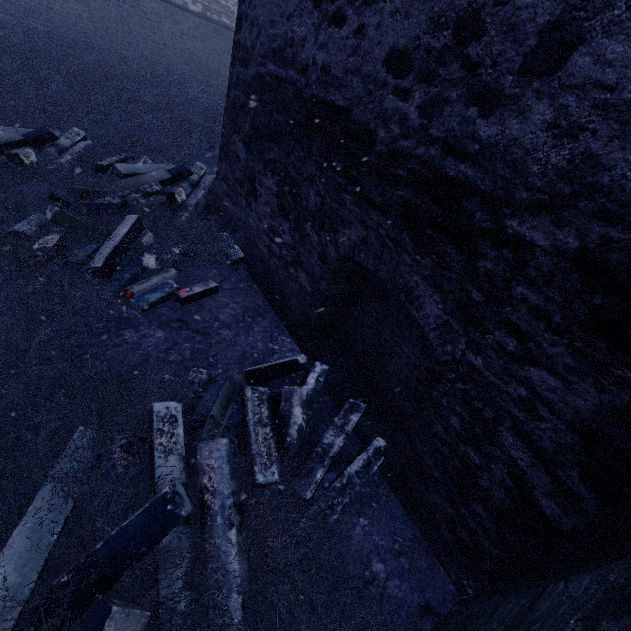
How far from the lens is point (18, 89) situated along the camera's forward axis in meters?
6.99

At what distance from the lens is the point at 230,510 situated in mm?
1902

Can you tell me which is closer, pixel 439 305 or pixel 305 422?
pixel 439 305

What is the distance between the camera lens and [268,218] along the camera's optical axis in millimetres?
3994

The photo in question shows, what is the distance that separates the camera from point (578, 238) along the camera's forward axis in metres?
1.51

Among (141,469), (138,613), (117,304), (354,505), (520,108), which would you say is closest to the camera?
(138,613)

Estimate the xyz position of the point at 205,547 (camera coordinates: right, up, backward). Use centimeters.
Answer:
(-63, -132, -180)

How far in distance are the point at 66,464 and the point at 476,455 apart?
2.55 m

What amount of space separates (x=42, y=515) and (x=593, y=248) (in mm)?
3045

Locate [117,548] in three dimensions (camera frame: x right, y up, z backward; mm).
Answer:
(-974, -1149, -1555)

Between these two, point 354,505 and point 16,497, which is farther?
point 354,505

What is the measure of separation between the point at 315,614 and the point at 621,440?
1.87 m

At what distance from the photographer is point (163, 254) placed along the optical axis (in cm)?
407

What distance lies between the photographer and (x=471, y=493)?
2162 millimetres

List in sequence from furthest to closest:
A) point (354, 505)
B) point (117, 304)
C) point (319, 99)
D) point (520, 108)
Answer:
point (117, 304)
point (319, 99)
point (354, 505)
point (520, 108)

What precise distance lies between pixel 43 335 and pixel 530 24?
3735mm

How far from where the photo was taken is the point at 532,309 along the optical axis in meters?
1.71

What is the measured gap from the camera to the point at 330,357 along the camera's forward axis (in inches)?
144

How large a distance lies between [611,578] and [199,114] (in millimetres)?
12010

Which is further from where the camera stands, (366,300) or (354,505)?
(366,300)

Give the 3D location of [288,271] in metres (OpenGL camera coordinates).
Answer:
(-0.32, 0.52, -3.77)

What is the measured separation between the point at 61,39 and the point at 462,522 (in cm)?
1837

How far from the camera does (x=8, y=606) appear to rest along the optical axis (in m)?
1.34
